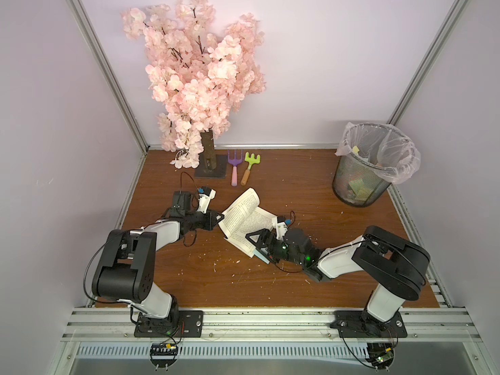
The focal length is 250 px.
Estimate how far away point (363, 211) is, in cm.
99.8
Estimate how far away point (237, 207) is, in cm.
93.4
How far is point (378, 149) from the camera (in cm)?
97.2
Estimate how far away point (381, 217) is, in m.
0.982
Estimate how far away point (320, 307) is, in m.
0.782
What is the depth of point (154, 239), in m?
0.505
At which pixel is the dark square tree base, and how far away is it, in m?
(219, 171), 1.146 m
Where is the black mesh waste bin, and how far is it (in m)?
(356, 182), 0.940 m
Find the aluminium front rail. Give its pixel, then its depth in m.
(256, 325), 0.763 m
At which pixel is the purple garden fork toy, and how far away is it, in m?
(234, 162), 1.169 m
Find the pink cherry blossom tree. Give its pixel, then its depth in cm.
(197, 77), 68.8 cm
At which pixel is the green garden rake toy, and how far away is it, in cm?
(251, 160), 117.6 cm
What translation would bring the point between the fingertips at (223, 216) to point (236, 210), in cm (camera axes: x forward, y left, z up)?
0.2, -4.7, 2.3
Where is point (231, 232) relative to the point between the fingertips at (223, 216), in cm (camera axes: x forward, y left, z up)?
-2.3, -3.2, -5.4
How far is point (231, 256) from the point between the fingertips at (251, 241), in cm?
10.0
